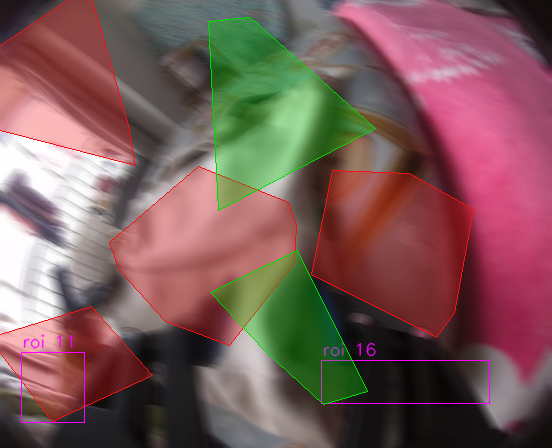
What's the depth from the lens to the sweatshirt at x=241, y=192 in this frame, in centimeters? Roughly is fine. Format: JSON {"result_cm": 20}
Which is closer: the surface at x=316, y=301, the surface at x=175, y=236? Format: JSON {"result": "surface at x=316, y=301"}
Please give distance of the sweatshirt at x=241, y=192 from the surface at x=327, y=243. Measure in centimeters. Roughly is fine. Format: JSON {"result_cm": 10}
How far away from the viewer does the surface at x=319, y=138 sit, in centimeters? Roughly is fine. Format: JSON {"result_cm": 17}
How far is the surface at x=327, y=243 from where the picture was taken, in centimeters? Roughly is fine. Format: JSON {"result_cm": 14}
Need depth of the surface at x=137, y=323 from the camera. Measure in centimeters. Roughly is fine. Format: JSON {"result_cm": 24}
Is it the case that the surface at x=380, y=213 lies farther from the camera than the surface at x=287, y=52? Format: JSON {"result": false}
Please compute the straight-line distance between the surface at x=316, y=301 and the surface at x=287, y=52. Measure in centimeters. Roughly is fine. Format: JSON {"result_cm": 57}
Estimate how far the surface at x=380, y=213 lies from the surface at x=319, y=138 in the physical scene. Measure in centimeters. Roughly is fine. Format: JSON {"result_cm": 9}
